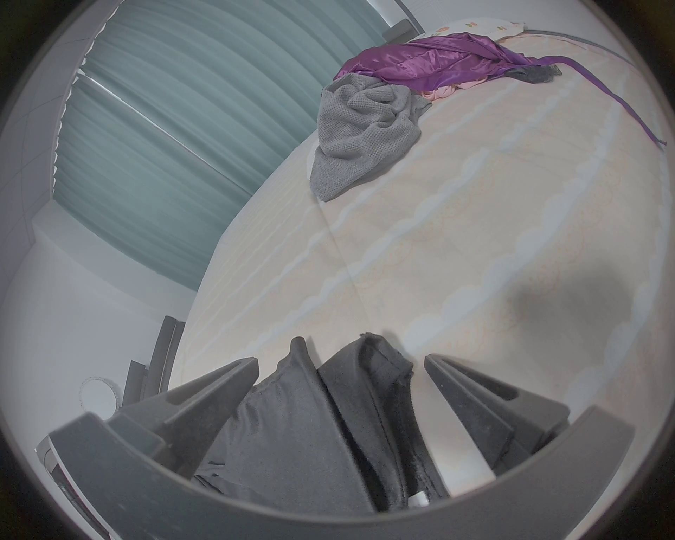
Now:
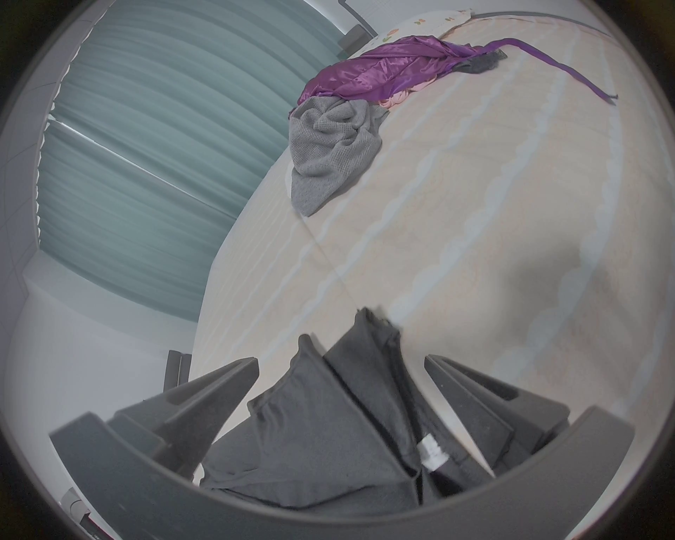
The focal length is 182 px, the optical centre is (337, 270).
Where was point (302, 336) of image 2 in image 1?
[296, 339]
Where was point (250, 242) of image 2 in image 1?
[260, 220]
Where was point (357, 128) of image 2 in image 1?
[396, 112]
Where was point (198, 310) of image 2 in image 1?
[199, 281]
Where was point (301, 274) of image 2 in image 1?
[306, 265]
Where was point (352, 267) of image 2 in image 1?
[368, 267]
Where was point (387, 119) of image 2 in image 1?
[429, 111]
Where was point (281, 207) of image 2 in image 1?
[297, 189]
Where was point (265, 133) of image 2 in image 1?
[294, 114]
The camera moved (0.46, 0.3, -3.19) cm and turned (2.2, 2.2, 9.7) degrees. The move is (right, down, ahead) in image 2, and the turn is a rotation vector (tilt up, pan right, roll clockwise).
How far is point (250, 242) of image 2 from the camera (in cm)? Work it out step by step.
In image 1: (260, 220)
Lens distortion: small
Without the rotation = (260, 220) rotated by (-2.2, -2.2, -9.7) degrees = (245, 241)
Disparity in x = 245 - 250 = -5 px, too small to triangulate
Estimated depth ~ 54.0 cm
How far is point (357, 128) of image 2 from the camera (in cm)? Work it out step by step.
In image 1: (396, 112)
Lens distortion: too large to triangulate
Estimated depth ~ 22.7 cm
